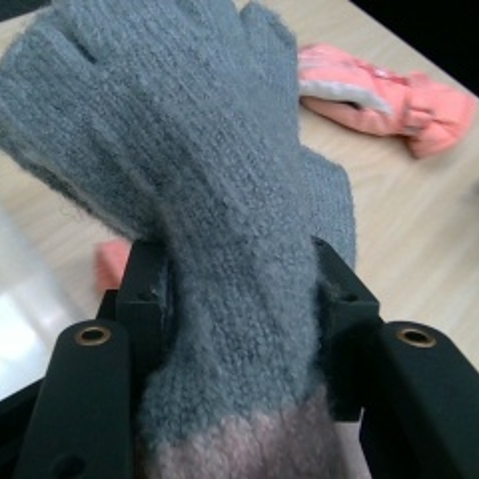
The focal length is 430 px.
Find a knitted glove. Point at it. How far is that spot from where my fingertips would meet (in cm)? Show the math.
Where the fingertips would meet: at (226, 268), depth ≈ 11.4 cm
Knitted glove: at (384, 104), depth ≈ 41.6 cm
Forward = object depth - fingertip depth = 41.6 - 11.4 = 30.2 cm
Right of the fingertips ≈ 17.8 cm
Down from the fingertips ≈ -13.8 cm
Distance = sqrt(forward^2 + right^2 + down^2) = sqrt(30.2^2 + 17.8^2 + (-13.8)^2) = 37.7 cm
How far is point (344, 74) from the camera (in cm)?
41.7
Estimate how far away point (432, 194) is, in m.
0.429
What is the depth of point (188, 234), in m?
0.082
